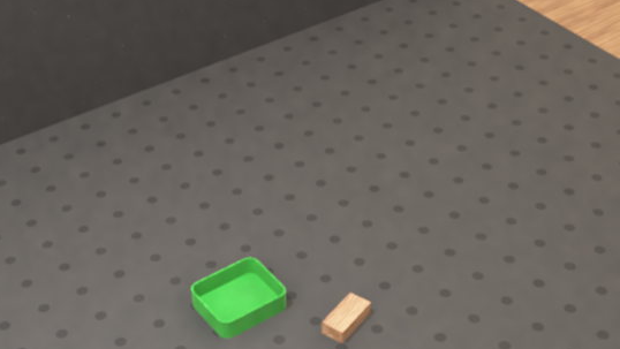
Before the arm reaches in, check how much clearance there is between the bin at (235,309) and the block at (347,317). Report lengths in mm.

About 53 mm

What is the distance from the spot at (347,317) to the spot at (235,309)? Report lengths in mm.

About 125 mm

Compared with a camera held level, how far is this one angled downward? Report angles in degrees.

About 39°

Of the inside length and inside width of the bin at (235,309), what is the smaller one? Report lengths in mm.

About 70 mm

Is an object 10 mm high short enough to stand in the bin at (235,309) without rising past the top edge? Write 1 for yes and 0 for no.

1

